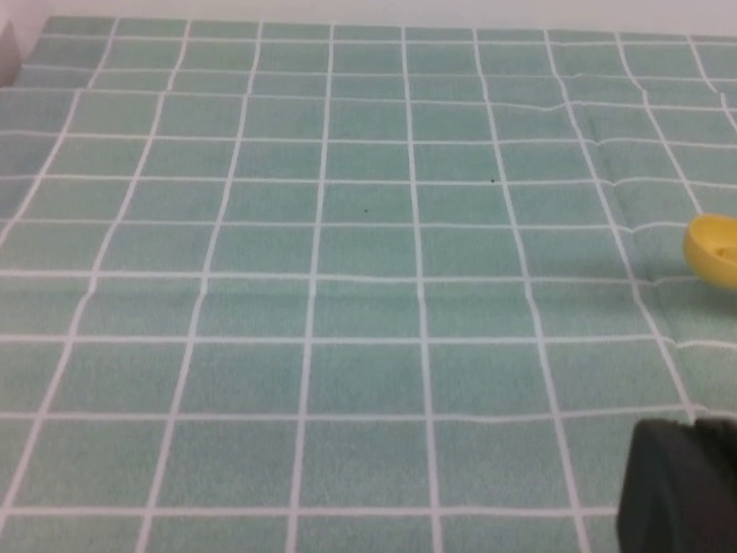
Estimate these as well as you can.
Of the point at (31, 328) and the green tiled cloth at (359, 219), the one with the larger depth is the green tiled cloth at (359, 219).
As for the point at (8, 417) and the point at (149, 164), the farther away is the point at (149, 164).
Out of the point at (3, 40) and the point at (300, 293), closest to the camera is the point at (300, 293).
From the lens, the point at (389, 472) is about 28.6 centimetres away.
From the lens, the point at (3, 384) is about 31.6 centimetres away.
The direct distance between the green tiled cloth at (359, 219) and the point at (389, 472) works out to 15.0 centimetres.
